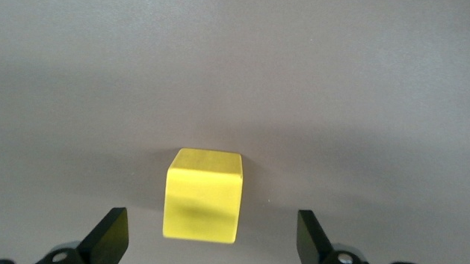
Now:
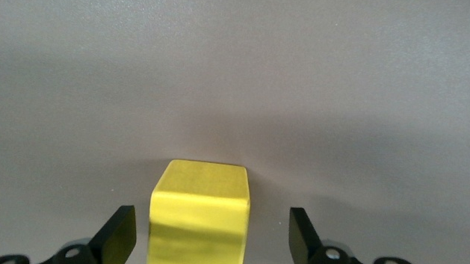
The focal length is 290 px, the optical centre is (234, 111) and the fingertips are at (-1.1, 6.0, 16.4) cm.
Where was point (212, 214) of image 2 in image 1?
[213, 185]
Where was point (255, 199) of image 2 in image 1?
[249, 180]
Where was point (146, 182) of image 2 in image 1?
[160, 167]
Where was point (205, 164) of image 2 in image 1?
[208, 151]
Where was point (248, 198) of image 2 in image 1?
[241, 174]
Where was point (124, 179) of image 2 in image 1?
[142, 164]
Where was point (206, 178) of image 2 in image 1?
[209, 160]
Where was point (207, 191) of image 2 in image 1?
[209, 168]
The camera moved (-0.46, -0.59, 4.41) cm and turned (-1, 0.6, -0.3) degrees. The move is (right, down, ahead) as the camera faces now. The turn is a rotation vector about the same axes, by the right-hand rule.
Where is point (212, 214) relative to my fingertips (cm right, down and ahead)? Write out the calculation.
Match in image 1: (213, 185)
Lens distortion: small
With the camera's turn undone = (213, 185) rotated by (1, -0.6, 0.3) degrees = (210, 180)
Shift in y = 180 - 214 = -34 px
Pixels from centre = 180 - 111 = 69 px
Depth = (focal length * move down - pixels from centre * move ahead) / shift = (290 * (-0.59) - 69 * 4.41) / (-34) = (-171.1 - 304.29) / (-34) = -475.39 / (-34) = 14.0 cm
Right of the camera = (x - centre x) * depth / focal length = (212 - 234) * 14.0 / 290 = -1.1 cm
Down from the camera = (y - centre y) * depth / focal length = (214 - 111) * 14.0 / 290 = 5.0 cm
Offset = (right, down, depth) - fingertips = (-1.1, 5.0, 14.0) - (-1.1, 6.0, 16.4) = (0.0, -1.0, -2.4) cm
Between the fingers? maybe
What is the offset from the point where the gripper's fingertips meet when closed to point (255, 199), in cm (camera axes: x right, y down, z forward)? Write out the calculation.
Match in image 1: (249, 180)
Lens distortion: small
With the camera's turn undone = (249, 180) rotated by (1, -0.6, 0.3) degrees = (246, 175)
Shift in y = 175 - 199 = -24 px
Pixels from centre = 175 - 111 = 64 px
Depth = (focal length * move down - pixels from centre * move ahead) / shift = (290 * (-0.59) - 64 * 4.41) / (-24) = (-171.1 - 282.24) / (-24) = -453.34 / (-24) = 18.9 cm
Right of the camera = (x - centre x) * depth / focal length = (255 - 234) * 18.9 / 290 = 1.4 cm
Down from the camera = (y - centre y) * depth / focal length = (199 - 111) * 18.9 / 290 = 5.7 cm
Offset = (right, down, depth) - fingertips = (1.4, 5.7, 18.9) - (-1.1, 6.0, 16.4) = (2.5, -0.3, 2.5) cm
Between the fingers? no
